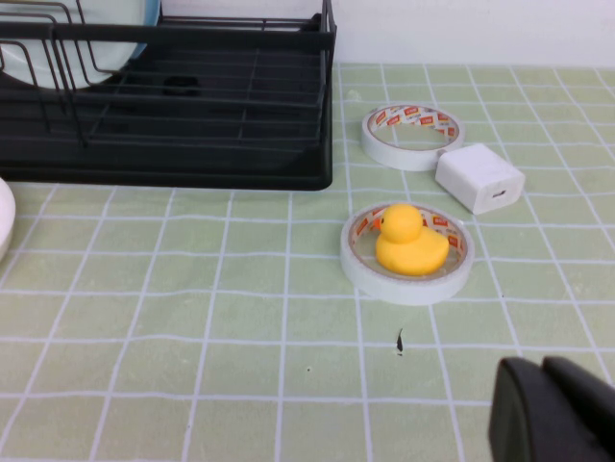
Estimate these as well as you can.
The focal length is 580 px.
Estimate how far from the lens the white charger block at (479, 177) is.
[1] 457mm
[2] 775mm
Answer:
1
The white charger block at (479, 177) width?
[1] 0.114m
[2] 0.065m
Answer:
2
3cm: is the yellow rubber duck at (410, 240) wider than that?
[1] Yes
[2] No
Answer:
1
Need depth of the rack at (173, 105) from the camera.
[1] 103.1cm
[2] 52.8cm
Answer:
2
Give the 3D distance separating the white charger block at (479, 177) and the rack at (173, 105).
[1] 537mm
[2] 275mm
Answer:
2
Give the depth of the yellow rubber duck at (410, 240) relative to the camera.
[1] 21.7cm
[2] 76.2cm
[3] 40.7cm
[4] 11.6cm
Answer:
3
